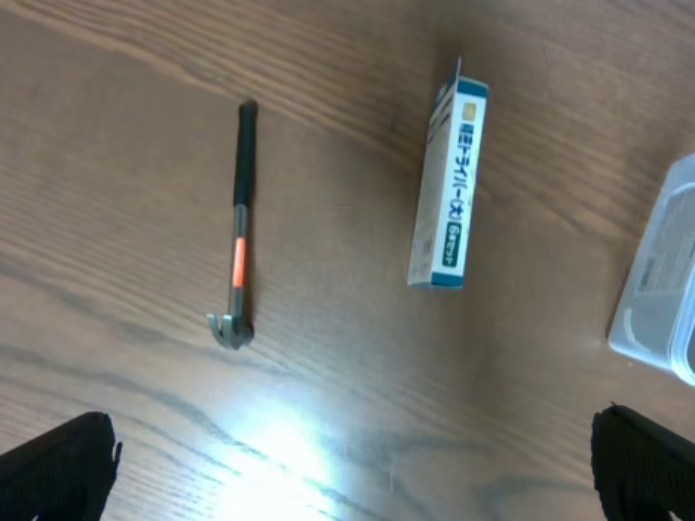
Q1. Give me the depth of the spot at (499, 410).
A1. About 36.7 centimetres from the camera.

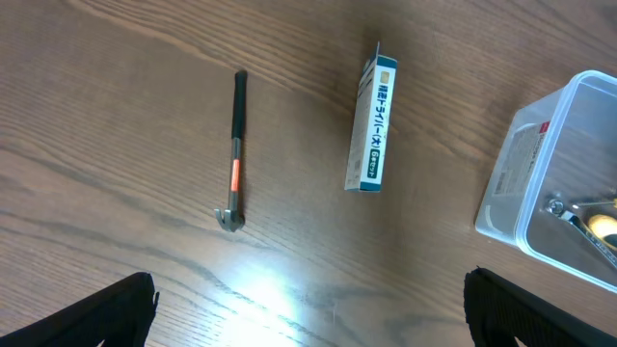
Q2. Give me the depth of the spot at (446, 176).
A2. About 37.9 centimetres from the camera.

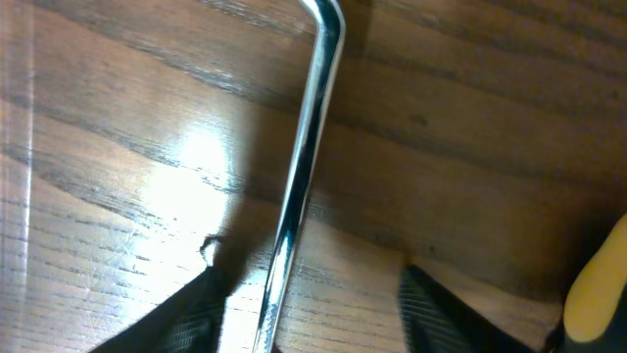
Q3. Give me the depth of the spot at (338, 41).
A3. About 7.3 centimetres from the camera.

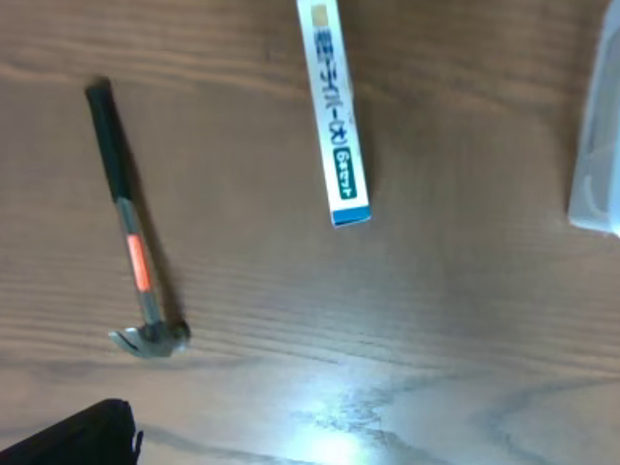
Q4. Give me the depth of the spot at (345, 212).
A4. About 27.8 centimetres from the camera.

